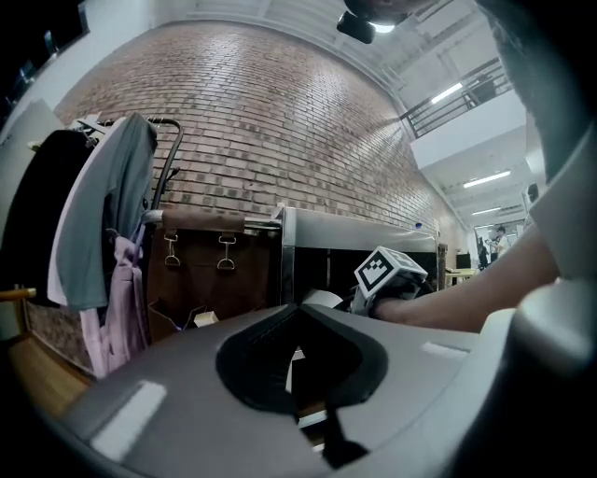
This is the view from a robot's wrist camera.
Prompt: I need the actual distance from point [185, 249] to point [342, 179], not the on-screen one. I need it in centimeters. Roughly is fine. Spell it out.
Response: one hundred seven centimetres

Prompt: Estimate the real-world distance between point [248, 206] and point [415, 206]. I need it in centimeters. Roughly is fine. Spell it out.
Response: two hundred eight centimetres

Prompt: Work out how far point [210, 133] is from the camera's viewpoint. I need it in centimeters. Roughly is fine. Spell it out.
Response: sixty-four centimetres

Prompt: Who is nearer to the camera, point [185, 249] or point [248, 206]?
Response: point [185, 249]

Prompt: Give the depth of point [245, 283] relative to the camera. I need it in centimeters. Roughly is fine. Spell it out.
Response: twenty-six centimetres

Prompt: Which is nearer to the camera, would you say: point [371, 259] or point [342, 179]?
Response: point [371, 259]

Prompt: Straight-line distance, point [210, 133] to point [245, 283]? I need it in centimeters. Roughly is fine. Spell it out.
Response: eighty-nine centimetres

